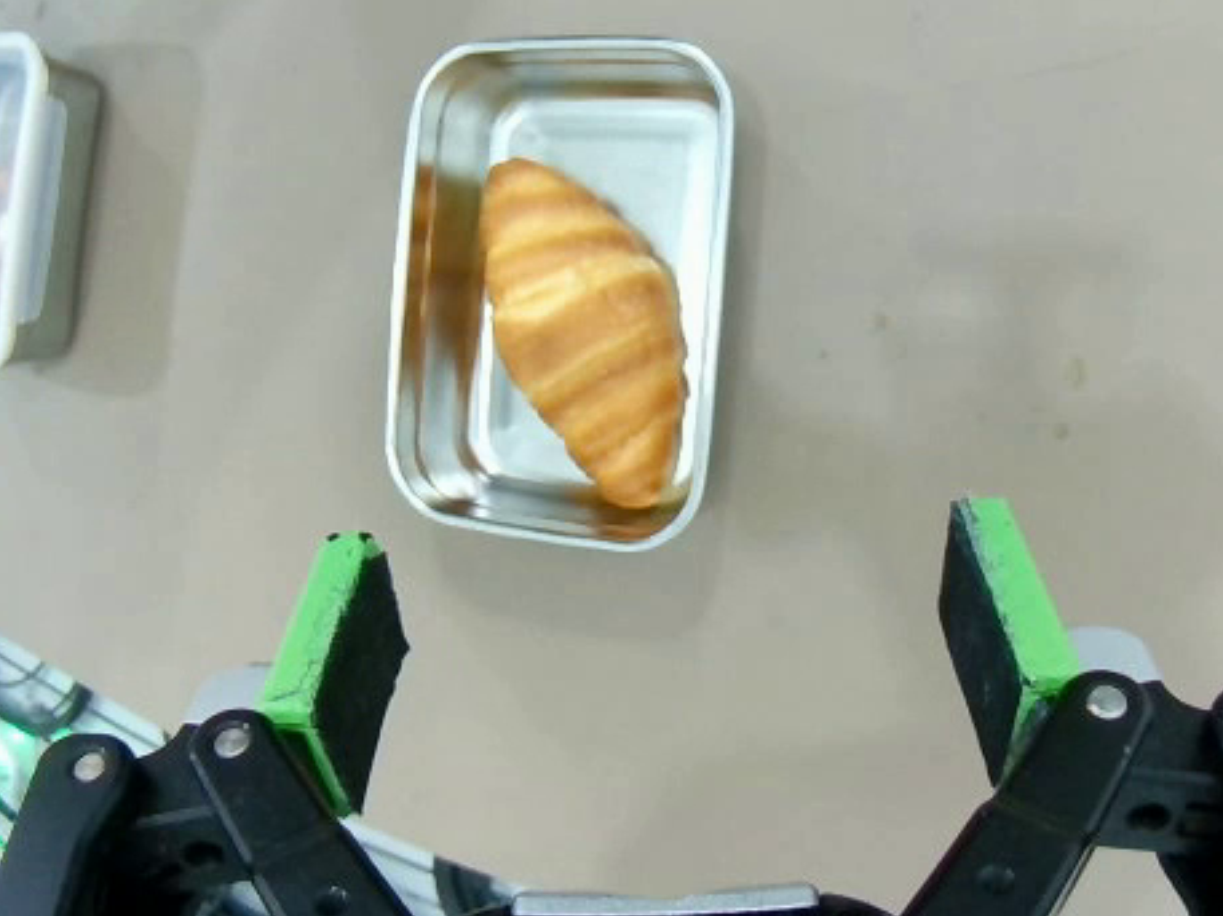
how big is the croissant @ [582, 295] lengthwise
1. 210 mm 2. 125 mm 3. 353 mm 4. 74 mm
2

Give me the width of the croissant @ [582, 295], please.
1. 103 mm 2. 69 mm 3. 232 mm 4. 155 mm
2

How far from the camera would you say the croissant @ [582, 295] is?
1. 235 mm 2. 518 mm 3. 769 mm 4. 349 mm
4

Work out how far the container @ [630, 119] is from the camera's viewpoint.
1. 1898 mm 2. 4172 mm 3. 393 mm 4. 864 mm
3

